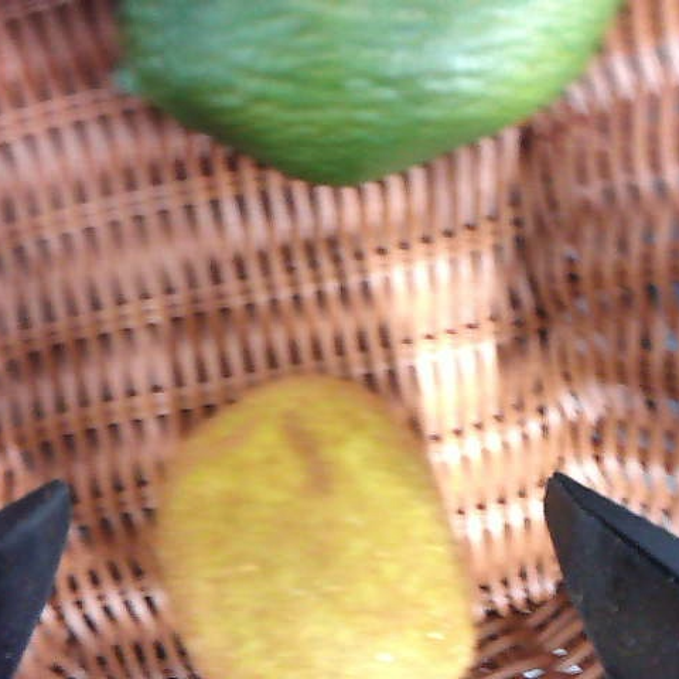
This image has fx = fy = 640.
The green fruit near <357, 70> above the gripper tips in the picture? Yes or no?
Yes

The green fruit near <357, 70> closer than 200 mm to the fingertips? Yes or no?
Yes

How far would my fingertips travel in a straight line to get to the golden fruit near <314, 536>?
Roughly 18 mm

